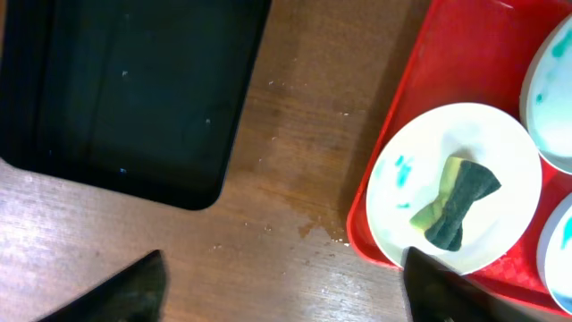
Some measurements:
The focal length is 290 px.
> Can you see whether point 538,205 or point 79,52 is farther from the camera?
point 538,205
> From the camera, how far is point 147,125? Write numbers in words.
twenty-eight centimetres
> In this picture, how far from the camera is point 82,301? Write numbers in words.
six centimetres
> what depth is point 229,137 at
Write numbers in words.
twenty-nine centimetres
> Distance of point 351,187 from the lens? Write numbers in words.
thirty-one centimetres
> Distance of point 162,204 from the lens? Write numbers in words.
twenty-nine centimetres
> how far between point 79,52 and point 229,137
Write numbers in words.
fifteen centimetres
